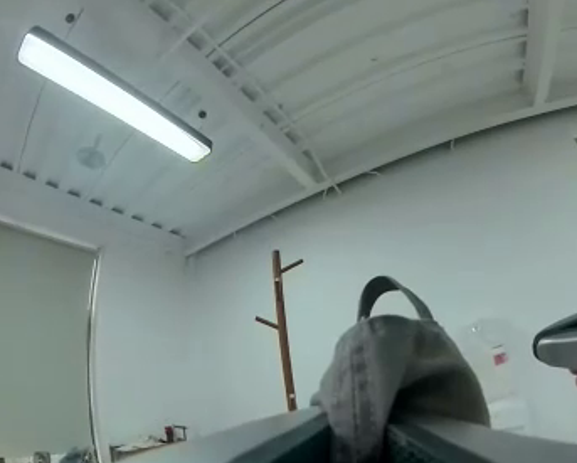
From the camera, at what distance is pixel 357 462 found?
66 millimetres

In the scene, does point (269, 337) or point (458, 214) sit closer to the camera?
point (458, 214)

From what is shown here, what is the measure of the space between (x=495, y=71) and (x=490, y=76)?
0.046 meters

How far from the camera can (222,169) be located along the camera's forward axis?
202.3 cm

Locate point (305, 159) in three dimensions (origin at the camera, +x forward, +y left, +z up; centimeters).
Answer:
(179.8, -10.7, 50.7)

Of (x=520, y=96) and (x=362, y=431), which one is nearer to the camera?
(x=362, y=431)

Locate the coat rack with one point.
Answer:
[283, 329]

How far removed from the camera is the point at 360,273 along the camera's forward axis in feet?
5.249

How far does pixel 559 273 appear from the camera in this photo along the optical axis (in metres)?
0.871

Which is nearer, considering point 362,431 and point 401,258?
point 362,431

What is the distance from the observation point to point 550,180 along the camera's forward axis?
1048 mm

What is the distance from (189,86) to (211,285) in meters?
1.747

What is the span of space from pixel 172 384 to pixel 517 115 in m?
3.406

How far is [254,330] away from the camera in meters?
1.987

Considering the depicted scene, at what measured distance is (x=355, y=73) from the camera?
4.435 feet

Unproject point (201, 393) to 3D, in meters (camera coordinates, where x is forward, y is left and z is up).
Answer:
(2.140, 0.909, -1.490)

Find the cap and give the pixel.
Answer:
[392,374]

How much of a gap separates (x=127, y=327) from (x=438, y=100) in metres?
2.879

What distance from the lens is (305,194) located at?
79.25 inches
